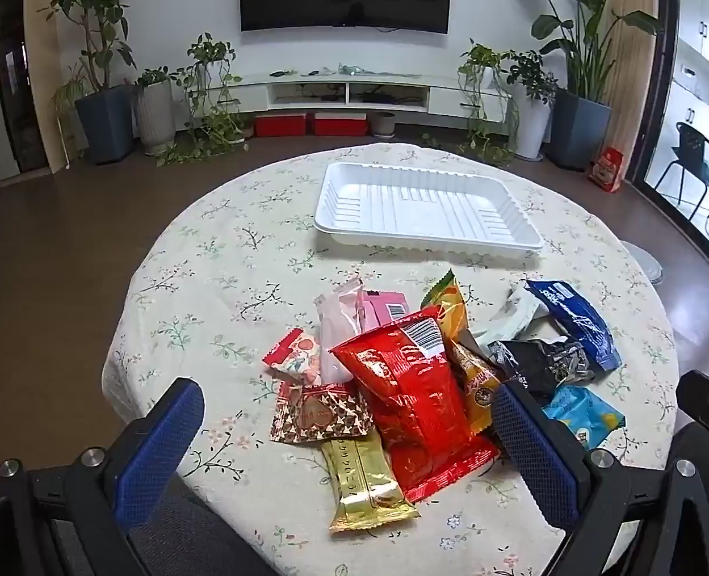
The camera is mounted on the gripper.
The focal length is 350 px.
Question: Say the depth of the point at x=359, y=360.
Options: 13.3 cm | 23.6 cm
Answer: 23.6 cm

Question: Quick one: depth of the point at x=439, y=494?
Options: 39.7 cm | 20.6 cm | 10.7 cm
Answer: 20.6 cm

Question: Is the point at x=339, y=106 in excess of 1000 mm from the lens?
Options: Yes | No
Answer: Yes

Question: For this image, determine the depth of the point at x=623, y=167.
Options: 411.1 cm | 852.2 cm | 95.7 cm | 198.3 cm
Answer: 198.3 cm

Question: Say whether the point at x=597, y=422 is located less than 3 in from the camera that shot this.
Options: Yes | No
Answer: No

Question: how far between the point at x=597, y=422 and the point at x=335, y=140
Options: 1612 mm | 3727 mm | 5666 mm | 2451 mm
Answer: 2451 mm

